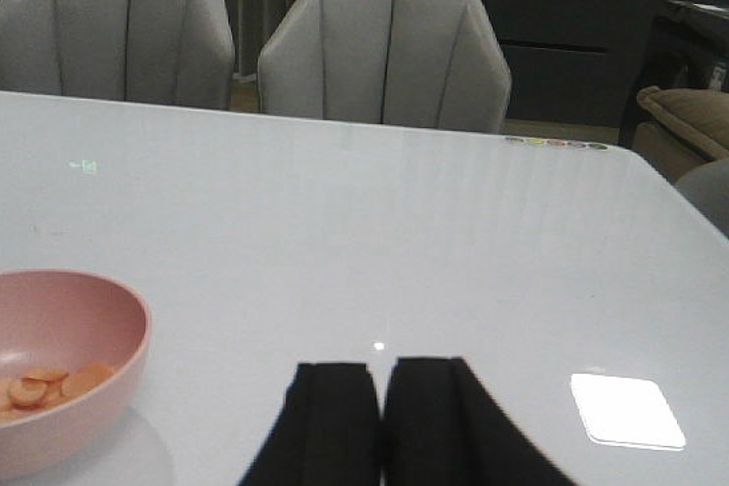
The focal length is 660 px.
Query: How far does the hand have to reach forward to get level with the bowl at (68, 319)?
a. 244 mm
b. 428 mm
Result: a
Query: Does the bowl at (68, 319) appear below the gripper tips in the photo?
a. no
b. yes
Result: a
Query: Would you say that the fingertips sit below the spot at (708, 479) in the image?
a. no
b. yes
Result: a
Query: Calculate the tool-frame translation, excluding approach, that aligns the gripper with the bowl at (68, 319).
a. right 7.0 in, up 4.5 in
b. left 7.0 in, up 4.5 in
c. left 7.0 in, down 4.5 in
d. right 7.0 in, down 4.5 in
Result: c
